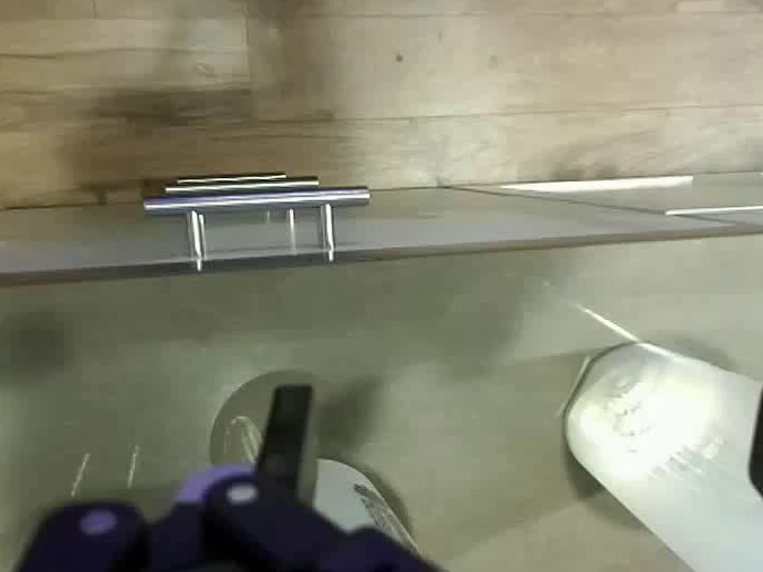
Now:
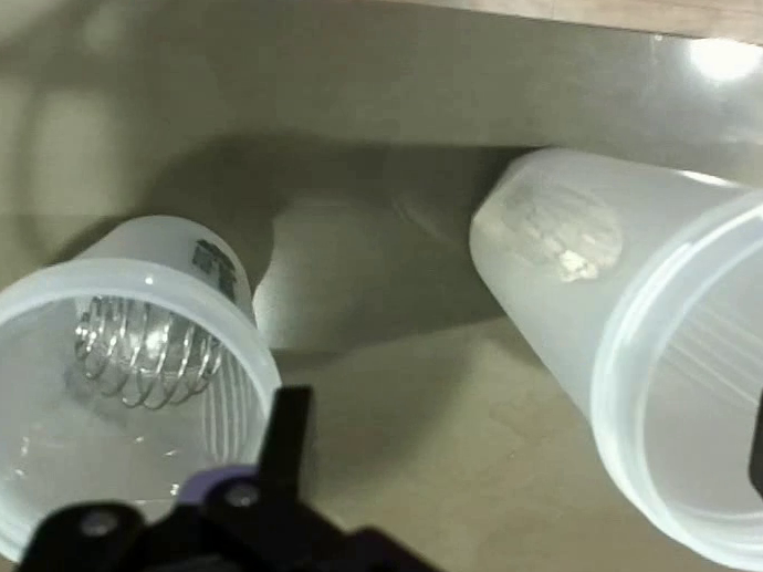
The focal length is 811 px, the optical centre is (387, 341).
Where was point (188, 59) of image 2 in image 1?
[319, 327]
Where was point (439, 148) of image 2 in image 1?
[532, 361]
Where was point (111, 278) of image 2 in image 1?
out of view
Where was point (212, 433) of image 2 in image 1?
out of view
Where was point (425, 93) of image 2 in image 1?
[515, 319]
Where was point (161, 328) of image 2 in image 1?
hidden
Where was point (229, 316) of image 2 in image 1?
out of view
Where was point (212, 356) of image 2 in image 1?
out of view
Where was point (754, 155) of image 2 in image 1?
out of view
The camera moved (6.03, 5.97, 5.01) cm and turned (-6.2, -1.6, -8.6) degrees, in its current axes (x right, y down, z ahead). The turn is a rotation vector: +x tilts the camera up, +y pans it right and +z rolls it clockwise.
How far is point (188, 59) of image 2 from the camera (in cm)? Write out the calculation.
Match in image 1: (319, 327)
Lens distortion: small
Without the rotation = (319, 327) rotated by (6.2, 1.6, 8.6) degrees = (351, 231)
Disparity in y = 231 - 59 = 172 px
Pixels from centre = 231 - 341 = -110 px
Depth = (focal length * move down - pixels from centre * move ahead) / disparity = (811 * 5.97 - (-110) * 5.01) / 172 = (4841.67 - (-551.1)) / 172 = 5392.77 / 172 = 31.4 cm
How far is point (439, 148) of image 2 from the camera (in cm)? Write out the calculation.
Match in image 1: (532, 361)
Lens distortion: small
Without the rotation = (532, 361) rotated by (6.2, 1.6, 8.6) degrees = (558, 297)
Disparity in y = 297 - 148 = 149 px
Pixels from centre = 297 - 341 = -44 px
Depth = (focal length * move down - pixels from centre * move ahead) / disparity = (811 * 5.97 - (-44) * 5.01) / 149 = (4841.67 - (-220.44)) / 149 = 5062.11 / 149 = 34.0 cm
